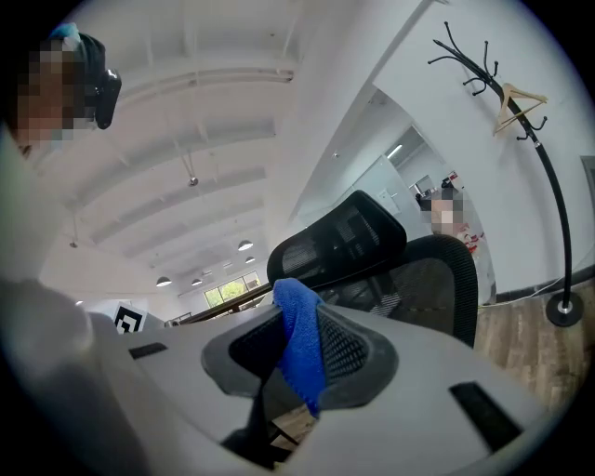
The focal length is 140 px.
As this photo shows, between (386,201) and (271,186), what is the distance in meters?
2.957

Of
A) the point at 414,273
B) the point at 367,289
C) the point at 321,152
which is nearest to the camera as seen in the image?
the point at 414,273

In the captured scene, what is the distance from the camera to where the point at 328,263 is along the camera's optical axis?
0.321 m

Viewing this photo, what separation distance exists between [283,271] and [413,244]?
0.317 metres

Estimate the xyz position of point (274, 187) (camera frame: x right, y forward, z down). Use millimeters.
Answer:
(-690, 3519, -1281)

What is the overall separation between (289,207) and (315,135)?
1.777 meters

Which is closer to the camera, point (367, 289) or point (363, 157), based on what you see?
point (367, 289)

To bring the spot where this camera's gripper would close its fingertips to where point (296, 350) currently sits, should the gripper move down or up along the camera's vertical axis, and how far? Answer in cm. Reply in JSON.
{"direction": "down", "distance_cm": 2.6}

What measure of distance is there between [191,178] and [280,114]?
1871 mm

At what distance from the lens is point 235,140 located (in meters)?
2.174

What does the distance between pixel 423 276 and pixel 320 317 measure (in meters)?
0.241

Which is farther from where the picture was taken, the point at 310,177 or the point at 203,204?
the point at 203,204

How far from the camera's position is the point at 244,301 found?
42.01 inches

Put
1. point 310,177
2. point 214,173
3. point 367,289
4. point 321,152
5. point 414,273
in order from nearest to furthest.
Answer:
1. point 414,273
2. point 367,289
3. point 321,152
4. point 310,177
5. point 214,173

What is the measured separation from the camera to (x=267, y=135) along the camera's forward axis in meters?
2.407

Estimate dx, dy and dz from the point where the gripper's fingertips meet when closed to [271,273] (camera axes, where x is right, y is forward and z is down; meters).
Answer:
(-0.076, 0.280, 0.053)

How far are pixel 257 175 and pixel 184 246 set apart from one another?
360.7 cm

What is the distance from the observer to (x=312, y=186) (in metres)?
2.485

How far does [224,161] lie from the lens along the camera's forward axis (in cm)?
262.1

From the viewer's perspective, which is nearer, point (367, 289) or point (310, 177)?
point (367, 289)

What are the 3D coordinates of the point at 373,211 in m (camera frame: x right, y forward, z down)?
(0.120, 0.218, -0.042)

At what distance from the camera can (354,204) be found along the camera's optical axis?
26.2 centimetres

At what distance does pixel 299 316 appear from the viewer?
0.299ft

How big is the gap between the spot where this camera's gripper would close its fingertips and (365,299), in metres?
0.236

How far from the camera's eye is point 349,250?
0.283 metres

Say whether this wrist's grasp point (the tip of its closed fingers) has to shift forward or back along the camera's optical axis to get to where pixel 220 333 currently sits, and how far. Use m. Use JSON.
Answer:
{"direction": "back", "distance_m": 0.050}

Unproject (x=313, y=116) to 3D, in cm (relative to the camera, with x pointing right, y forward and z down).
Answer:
(16.4, 151.0, -156.6)
